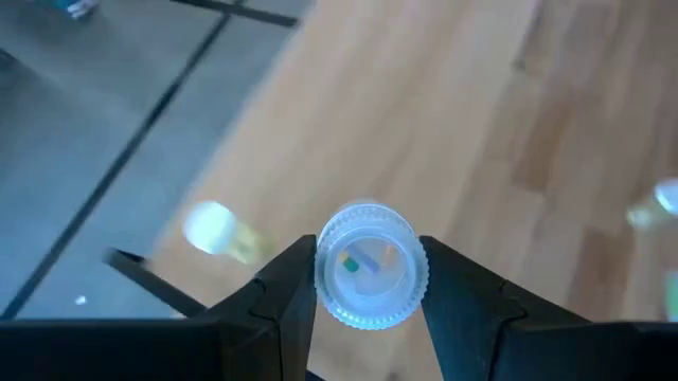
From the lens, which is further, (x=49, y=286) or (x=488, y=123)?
(x=49, y=286)

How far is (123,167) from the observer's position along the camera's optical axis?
1543 millimetres

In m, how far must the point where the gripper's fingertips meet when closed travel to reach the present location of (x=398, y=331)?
0.267

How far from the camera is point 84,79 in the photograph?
74.23 inches

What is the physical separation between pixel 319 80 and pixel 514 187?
0.788 ft

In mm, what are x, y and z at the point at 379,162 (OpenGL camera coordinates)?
(29, 23, -256)

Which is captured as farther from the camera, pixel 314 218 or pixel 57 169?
pixel 57 169

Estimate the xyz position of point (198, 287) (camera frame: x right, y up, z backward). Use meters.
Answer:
(-0.103, -0.068, -0.247)

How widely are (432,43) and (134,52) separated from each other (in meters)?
2.101

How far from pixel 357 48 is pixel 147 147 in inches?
61.03

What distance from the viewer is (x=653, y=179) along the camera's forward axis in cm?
34.8

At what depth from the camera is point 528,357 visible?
53 mm

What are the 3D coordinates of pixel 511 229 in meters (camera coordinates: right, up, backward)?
(0.178, -0.037, -0.358)

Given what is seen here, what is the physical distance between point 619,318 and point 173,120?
67.62 inches

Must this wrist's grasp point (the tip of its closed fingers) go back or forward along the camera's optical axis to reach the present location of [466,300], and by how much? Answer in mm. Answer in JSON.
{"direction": "back", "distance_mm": 38}

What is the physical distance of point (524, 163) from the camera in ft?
1.254

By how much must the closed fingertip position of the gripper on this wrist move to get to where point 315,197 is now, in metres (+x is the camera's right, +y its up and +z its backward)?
(-0.030, 0.016, -0.146)

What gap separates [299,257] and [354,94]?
0.223 meters

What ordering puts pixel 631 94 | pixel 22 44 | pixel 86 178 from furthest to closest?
pixel 22 44, pixel 86 178, pixel 631 94

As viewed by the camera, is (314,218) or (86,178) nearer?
(314,218)

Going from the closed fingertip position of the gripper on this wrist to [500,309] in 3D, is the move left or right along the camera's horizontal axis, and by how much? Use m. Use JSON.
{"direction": "right", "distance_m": 0.019}

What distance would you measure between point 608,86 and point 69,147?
6.894 ft

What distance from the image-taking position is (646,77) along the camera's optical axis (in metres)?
0.391

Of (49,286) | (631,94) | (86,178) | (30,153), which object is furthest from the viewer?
(30,153)

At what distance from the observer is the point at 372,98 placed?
27.9cm

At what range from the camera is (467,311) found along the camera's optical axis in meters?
0.071

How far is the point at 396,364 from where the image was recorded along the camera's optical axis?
0.333m
